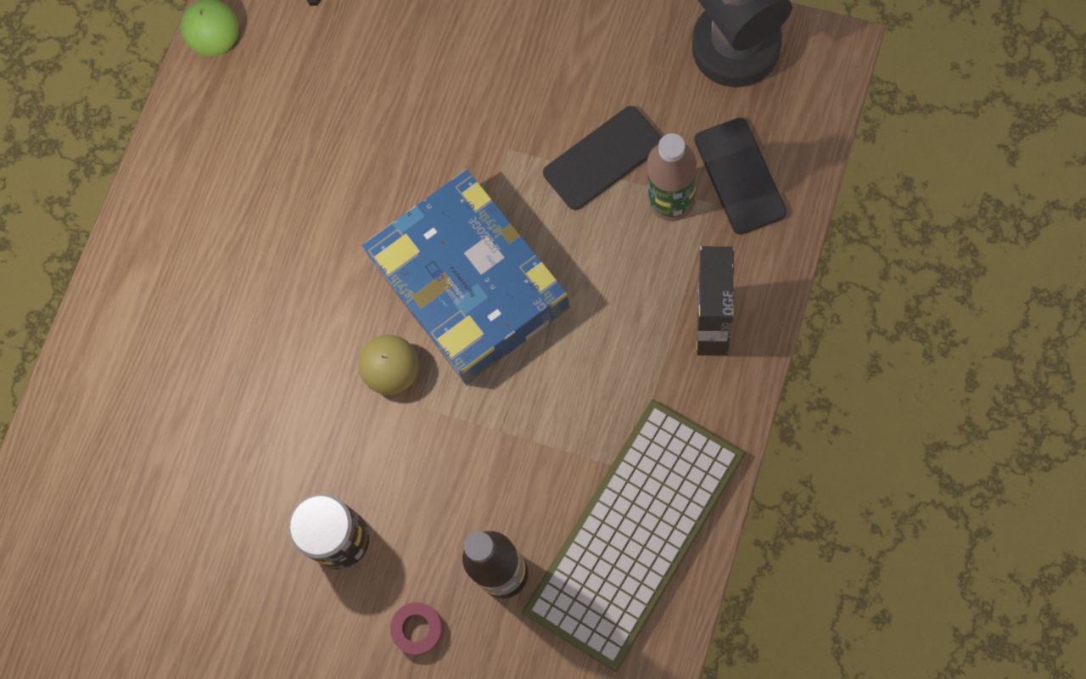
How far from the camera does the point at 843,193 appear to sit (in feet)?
8.527

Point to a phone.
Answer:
[740, 176]

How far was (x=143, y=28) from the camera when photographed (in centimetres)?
281.9

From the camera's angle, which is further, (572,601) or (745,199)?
(745,199)

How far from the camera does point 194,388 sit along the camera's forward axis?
181.7 cm

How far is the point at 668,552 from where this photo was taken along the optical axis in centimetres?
169.2

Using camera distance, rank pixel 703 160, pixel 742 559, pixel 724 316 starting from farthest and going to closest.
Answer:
pixel 742 559, pixel 703 160, pixel 724 316

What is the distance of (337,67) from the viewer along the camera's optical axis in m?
1.926

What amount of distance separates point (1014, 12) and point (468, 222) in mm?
1392

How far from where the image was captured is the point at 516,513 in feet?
5.700

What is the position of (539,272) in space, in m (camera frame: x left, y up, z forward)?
(0.005, 0.081, 1.754)

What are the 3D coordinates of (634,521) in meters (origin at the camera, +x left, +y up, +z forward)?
(-0.108, -0.216, 1.709)

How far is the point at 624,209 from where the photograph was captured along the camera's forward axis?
1834 millimetres

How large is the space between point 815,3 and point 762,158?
99.5 centimetres

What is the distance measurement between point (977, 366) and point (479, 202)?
111.0cm

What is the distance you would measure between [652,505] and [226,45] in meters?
0.829

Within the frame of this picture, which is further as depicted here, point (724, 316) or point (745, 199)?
point (745, 199)

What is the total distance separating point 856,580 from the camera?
240.8cm
